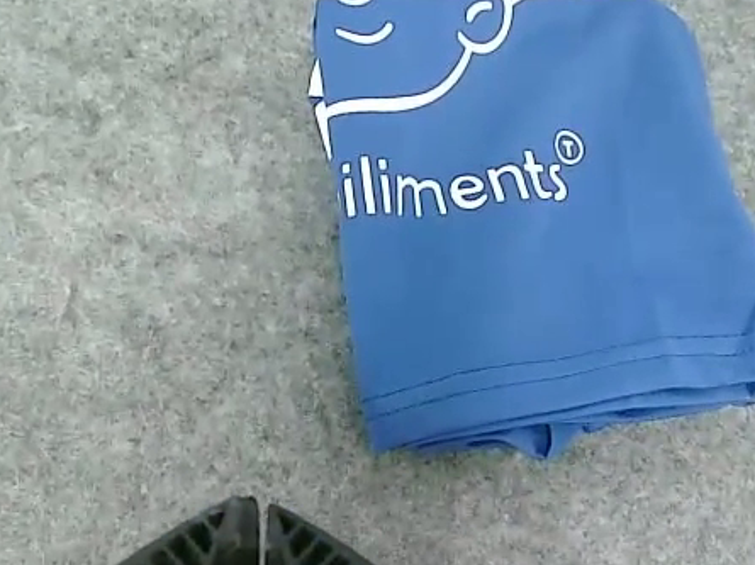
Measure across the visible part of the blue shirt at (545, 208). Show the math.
Physical size ≈ 14.2 cm
Opposite edges: (339, 243), (729, 177)
Apparent size = √((729 - 339)² + (243 - 177)²) = 396 px
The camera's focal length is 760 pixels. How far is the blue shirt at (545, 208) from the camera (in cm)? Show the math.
Distance from the camera = focal length · physical size / apparent size = 760 · 14.2 / 396 = 27.3 cm
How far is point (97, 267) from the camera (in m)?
0.255
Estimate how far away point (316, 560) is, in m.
0.121
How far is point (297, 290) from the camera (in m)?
0.265
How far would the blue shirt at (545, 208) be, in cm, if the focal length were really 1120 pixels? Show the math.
Distance from the camera = focal length · physical size / apparent size = 1120 · 14.2 / 396 = 40.2 cm
